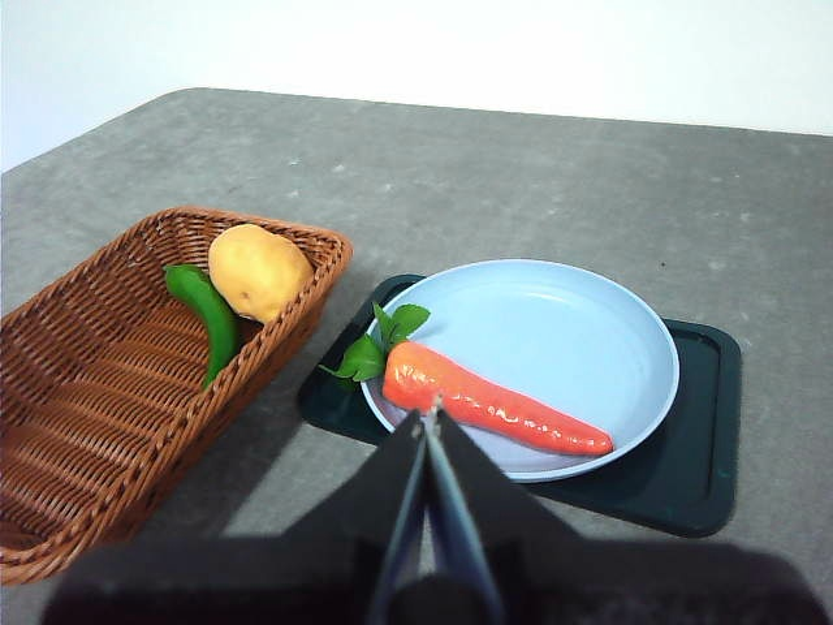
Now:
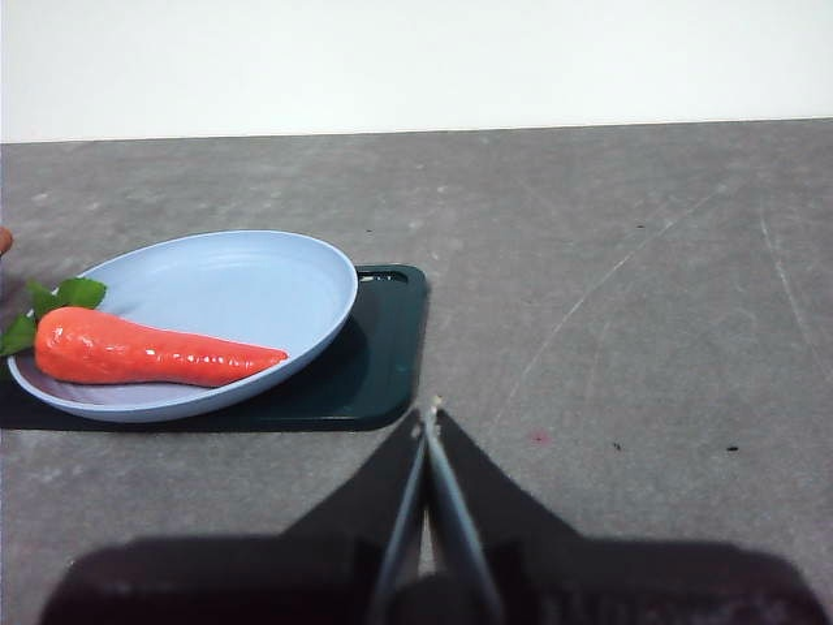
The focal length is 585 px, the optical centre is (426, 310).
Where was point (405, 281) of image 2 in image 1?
[716, 350]
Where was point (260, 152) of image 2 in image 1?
[536, 137]
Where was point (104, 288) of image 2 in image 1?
[428, 314]
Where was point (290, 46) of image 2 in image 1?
[588, 24]
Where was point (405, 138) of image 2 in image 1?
[696, 134]
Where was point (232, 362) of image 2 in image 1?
[556, 433]
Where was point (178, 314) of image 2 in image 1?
[484, 344]
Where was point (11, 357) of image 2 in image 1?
[363, 383]
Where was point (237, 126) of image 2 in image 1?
[512, 102]
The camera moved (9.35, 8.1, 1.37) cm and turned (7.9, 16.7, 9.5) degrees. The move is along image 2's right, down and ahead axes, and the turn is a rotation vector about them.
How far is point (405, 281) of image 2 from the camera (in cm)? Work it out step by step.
Match in image 1: (716, 350)
Lens distortion: small
Without the rotation = (716, 350) rotated by (-7.9, -16.7, -9.5) degrees = (537, 393)
Shift in x = 537 − 405 = 132 px
Pixels from centre = 537 − 426 = 111 px
Depth = (focal length × move right − pixels from centre × move ahead) ÷ shift = (585 × 9.35 − 111 × 1.37) ÷ 132 = (5469.75 − 152.07) ÷ 132 = 5317.68 ÷ 132 = 40.3 cm
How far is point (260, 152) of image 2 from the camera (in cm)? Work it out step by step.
Match in image 1: (536, 137)
Lens distortion: small
Without the rotation = (536, 137) rotated by (-7.9, -16.7, -9.5) degrees = (341, 221)
Shift in x = 341 − 260 = 81 px
Pixels from centre = 341 − 426 = -85 px
Depth = (focal length × move right − pixels from centre × move ahead) ÷ shift = (585 × 9.35 − (-85) × 1.37) ÷ 81 = (5469.75 − (-116.45)) ÷ 81 = 5586.2 ÷ 81 = 69.0 cm
